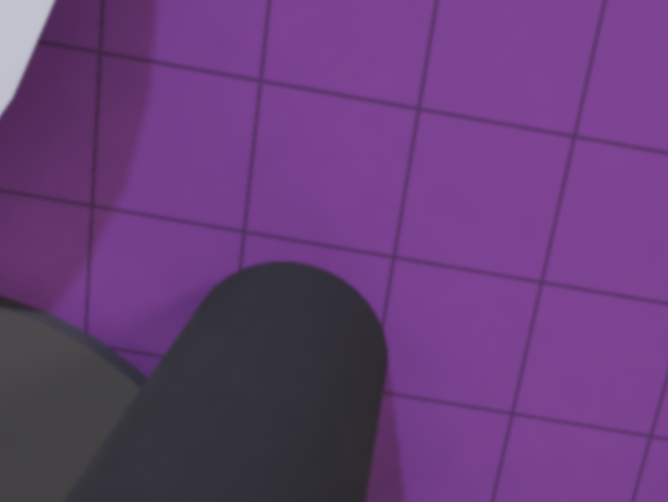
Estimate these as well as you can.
Estimate the distance from the camera to pixel column 267, row 194. No need to be exact. Spell it out.
Six inches.
Estimate the distance from the camera to pixel column 120, row 264. No need to be exact. Spell it out.
Seven inches.
Estimate the distance from the camera to pixel column 78, row 438. No need to be exact. Spell it out.
Seven inches.
Estimate the distance from the camera to pixel column 33, row 271. No need to be exact. Spell it out.
Seven inches.
Estimate the distance from the camera to pixel column 453, row 332. No need to be exact. Spell it out.
Six inches.
Estimate the distance from the camera to pixel column 17, row 8. No need to be exact. Spell it out.
Five inches.
Estimate the real-world distance between pixel column 78, row 438 and pixel column 14, row 42. No need to be exact. Spell it out.
Three inches.
dist pixel column 17, row 8 to pixel column 267, row 194? No need to be exact. Spell it out.
Two inches.
